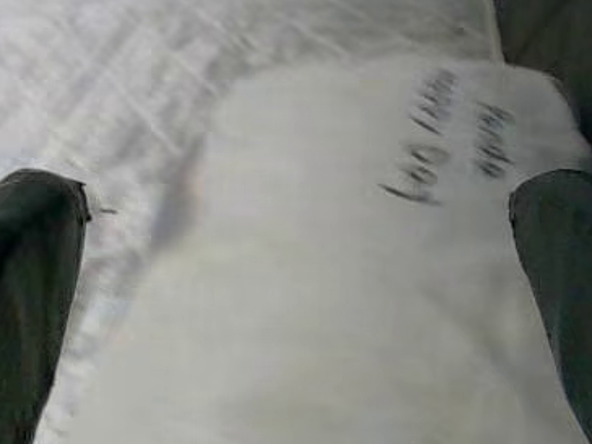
Operator: Depth check: which is nearer the camera, the spot at pixel (319,116) or the spot at pixel (348,195)?
Robot: The spot at pixel (348,195)
Operator: Which one is closer up, the spot at pixel (109,397) or the spot at pixel (553,152)?
Robot: The spot at pixel (109,397)
Operator: Is the spot at pixel (366,441) or is the spot at pixel (129,135) the farther one from the camera?
Robot: The spot at pixel (129,135)
Operator: How far off is the spot at pixel (389,210) from whoever took this picture? Measure in centimetres. No need to be exact.
Robot: Approx. 37 cm
Operator: I'd like to know the distance between the spot at pixel (319,116) and the spot at pixel (366,441). Measure in centimetres. No need to be exact.
Robot: Approx. 24 cm
Operator: How far is the spot at pixel (553,152) from the spot at pixel (129,135)? Measure in centimetres. No need to be exact.
Robot: Approx. 43 cm
